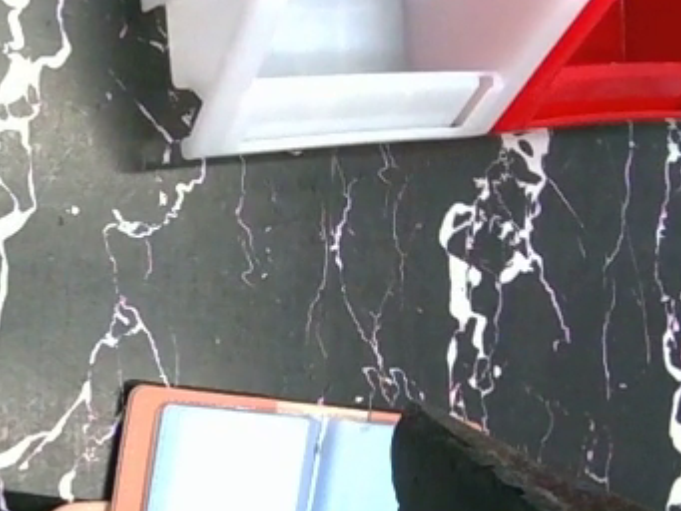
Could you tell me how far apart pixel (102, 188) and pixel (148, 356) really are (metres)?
0.060

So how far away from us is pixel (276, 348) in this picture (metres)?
0.322

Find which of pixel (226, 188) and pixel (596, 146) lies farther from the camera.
pixel (596, 146)

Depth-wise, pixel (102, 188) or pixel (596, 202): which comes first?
pixel (102, 188)

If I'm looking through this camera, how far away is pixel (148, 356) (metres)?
0.291

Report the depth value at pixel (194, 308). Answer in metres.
0.301

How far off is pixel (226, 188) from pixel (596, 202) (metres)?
0.187

